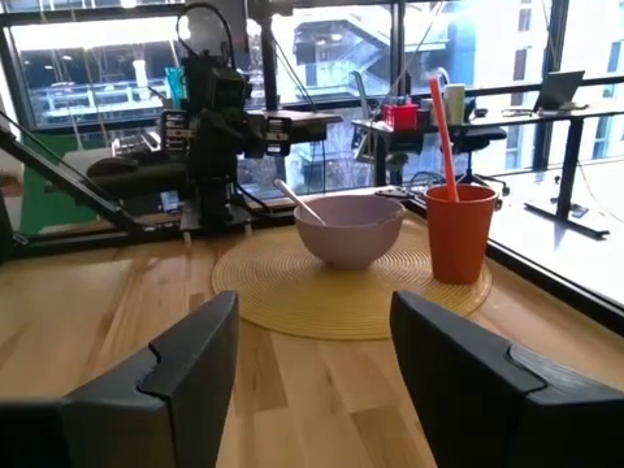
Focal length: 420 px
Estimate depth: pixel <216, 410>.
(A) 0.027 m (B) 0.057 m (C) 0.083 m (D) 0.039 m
(C)

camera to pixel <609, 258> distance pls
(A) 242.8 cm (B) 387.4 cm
(A)

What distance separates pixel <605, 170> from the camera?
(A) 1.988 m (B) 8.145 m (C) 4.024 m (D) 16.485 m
(C)

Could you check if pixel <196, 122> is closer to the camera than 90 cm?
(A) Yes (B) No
(A)

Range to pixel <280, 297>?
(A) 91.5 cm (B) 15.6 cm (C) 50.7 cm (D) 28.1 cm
(C)

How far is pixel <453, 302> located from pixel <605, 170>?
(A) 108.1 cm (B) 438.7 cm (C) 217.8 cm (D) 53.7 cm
(B)

